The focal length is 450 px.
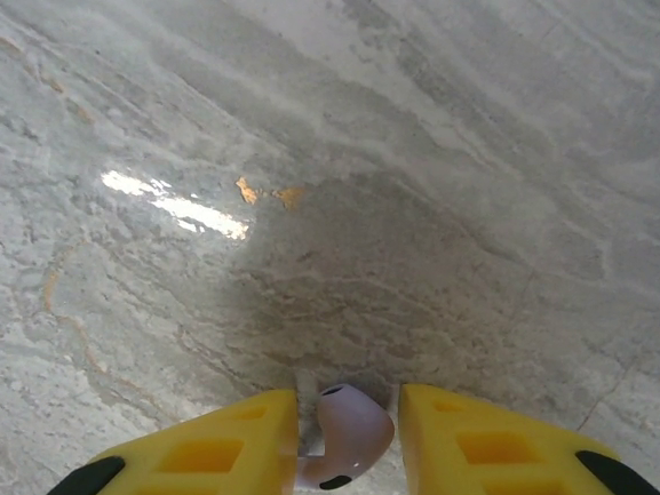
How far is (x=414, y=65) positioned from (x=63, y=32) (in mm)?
56

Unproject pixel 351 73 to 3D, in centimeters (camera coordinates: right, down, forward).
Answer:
(0.3, -2.7, 6.9)

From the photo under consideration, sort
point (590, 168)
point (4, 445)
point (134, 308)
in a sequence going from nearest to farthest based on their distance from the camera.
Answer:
point (590, 168)
point (134, 308)
point (4, 445)

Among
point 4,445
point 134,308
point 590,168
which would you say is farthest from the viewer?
point 4,445

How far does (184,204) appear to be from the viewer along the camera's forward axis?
0.081 m

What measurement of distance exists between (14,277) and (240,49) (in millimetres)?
67

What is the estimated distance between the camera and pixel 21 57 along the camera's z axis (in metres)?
0.074

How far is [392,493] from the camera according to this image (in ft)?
0.342

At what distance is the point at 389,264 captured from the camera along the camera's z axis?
8.1 centimetres

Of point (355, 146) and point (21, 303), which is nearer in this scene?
point (355, 146)

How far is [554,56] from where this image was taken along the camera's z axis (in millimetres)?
64

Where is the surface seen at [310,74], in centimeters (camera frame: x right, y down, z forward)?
(-0.3, -2.7, 7.0)

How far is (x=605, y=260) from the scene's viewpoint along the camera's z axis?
0.075m

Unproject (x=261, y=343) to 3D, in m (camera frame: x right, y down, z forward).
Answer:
(-0.014, 0.020, 0.092)

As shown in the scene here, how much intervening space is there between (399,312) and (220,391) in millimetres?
44

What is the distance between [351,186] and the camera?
0.076m

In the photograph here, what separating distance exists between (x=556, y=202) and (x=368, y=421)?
2.04 inches

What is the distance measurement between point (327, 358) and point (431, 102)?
0.053 metres

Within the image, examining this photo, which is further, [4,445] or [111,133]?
[4,445]

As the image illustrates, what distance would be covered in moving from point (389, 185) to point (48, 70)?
0.197ft

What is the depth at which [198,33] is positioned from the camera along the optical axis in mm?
69

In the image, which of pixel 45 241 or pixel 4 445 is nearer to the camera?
pixel 45 241

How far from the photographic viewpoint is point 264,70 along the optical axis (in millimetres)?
70
